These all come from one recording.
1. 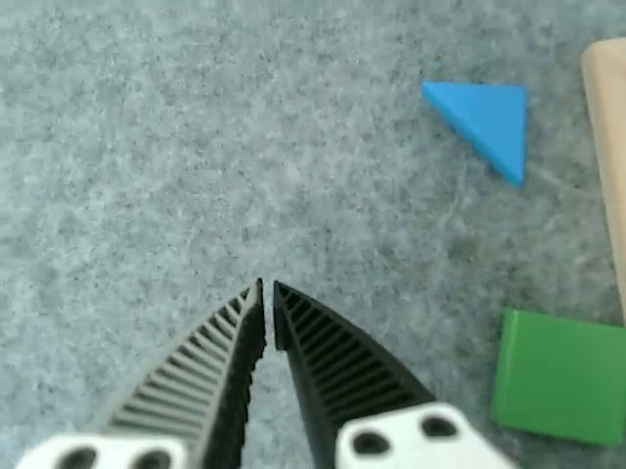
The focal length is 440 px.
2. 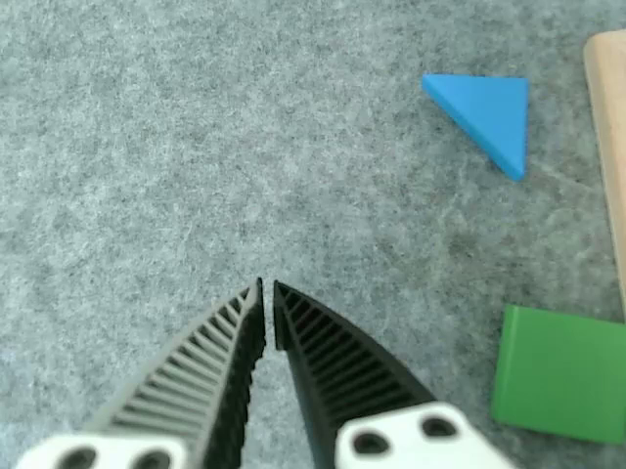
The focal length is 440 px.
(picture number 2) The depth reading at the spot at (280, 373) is 15.2 cm.
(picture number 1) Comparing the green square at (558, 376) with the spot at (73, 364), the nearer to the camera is the green square at (558, 376).
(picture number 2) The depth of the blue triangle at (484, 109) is 14.7 cm.
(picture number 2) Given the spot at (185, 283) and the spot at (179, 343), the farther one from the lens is the spot at (185, 283).
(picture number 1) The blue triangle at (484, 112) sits 14.9 cm from the camera.
